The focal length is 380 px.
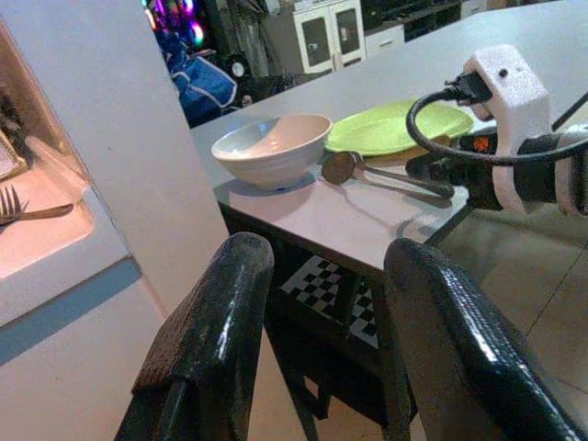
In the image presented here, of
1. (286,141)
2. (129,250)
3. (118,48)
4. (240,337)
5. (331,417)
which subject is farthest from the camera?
(331,417)

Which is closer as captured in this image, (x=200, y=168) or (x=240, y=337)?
(x=240, y=337)

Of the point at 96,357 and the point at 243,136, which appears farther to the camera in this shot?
the point at 243,136

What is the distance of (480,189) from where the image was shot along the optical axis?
0.910 feet

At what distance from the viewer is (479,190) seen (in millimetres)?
280

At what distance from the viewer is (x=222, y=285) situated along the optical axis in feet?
0.236

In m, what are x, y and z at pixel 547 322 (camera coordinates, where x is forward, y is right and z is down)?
(0.950, 0.630, 0.257)

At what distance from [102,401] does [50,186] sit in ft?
0.798

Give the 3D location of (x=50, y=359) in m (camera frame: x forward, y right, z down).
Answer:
(0.304, -0.203, 0.113)

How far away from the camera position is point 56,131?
0.885 feet

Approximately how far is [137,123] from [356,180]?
0.248 meters

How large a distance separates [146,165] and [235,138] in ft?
0.738

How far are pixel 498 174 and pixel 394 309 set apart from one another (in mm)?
192

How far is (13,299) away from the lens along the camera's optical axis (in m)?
0.266

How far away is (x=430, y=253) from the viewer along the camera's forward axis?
8.4cm

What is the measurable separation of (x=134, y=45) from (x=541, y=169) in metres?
0.287

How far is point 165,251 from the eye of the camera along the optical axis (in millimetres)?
332

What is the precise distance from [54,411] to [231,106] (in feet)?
2.737

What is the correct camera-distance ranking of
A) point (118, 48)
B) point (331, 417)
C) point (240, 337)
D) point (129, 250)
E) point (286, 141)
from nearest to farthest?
point (240, 337) < point (118, 48) < point (129, 250) < point (286, 141) < point (331, 417)

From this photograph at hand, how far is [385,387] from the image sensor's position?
1.575 ft

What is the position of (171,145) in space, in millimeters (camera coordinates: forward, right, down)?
(306, -105, -62)

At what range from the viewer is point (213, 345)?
61 millimetres

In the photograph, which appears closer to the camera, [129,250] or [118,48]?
[118,48]
